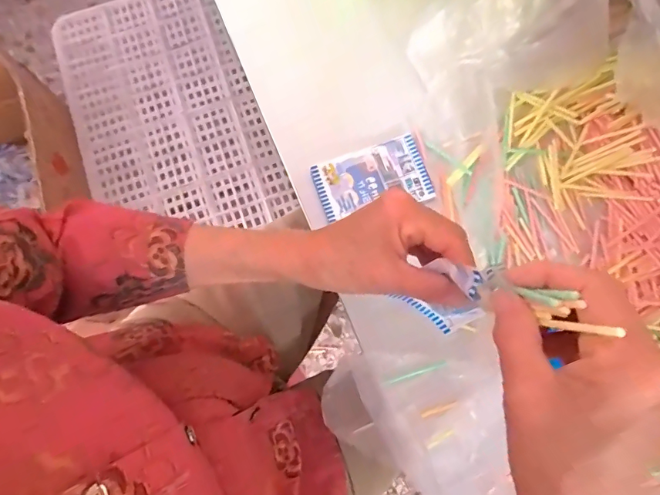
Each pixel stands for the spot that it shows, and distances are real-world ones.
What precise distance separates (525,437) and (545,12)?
1.011ft

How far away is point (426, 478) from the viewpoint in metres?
0.332

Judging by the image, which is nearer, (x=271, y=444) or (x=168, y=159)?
(x=271, y=444)

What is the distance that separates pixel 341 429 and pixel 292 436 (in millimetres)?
87

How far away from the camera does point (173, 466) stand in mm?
271

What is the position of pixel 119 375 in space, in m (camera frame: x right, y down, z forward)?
(-0.136, 0.083, 0.278)

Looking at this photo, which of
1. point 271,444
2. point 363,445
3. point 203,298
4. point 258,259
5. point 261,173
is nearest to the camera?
point 258,259

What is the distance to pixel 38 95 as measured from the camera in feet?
2.646

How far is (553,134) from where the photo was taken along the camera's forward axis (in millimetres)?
419

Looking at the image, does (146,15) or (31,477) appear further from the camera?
(146,15)

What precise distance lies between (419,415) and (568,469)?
0.703 ft

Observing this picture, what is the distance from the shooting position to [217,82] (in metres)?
0.831

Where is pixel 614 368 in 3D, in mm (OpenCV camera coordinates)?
(114, 48, 173)

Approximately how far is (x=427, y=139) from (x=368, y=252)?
0.659 ft

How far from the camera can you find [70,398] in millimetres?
251

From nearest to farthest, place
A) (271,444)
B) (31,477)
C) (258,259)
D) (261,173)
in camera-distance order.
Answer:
(31,477) < (258,259) < (271,444) < (261,173)

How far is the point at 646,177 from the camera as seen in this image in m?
0.390

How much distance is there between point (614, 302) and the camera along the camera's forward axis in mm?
181

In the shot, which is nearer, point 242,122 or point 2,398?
point 2,398

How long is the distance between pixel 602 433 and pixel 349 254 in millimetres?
159

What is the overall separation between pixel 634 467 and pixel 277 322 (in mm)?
419

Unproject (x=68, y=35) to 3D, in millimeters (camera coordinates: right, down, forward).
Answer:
(-510, -414, 840)

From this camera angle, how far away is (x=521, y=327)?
0.210 m
